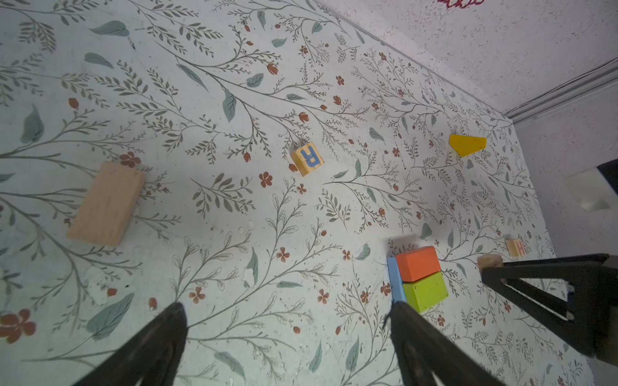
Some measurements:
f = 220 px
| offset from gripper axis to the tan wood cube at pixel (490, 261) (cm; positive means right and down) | [21.9, 8.1] |
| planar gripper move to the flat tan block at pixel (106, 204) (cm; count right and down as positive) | [-14.1, -0.4] |
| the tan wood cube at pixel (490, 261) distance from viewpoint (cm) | 23.4 |
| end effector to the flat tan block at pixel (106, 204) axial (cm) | 8.7 |
